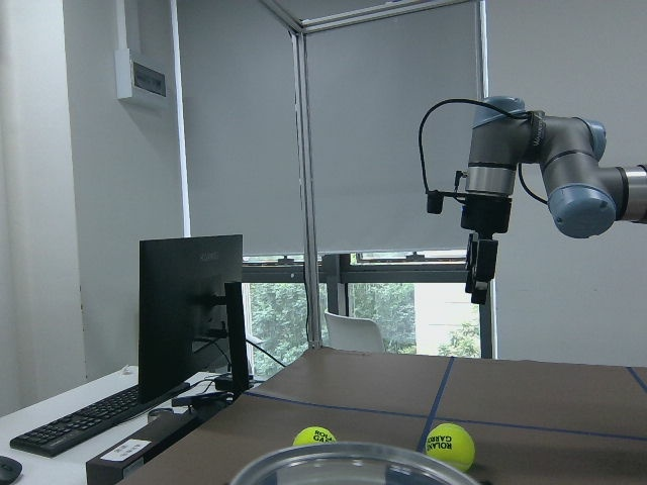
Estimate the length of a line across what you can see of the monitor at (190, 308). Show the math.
Real span ~ 30.9 cm
Opposite edges: (187, 238), (193, 374)
Span in pixels = sqrt((193 - 187)**2 + (374 - 238)**2) = 136 px
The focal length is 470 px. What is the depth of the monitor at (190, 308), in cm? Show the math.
Distance = focal length * real span / span in pixels = 470 * 30.9 / 136 = 106.8 cm
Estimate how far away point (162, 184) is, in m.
2.58
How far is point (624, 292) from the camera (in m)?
2.03
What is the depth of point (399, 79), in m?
2.41
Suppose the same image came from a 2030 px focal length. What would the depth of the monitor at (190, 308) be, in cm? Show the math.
Distance = focal length * real span / span in pixels = 2030 * 30.9 / 136 = 461.2 cm
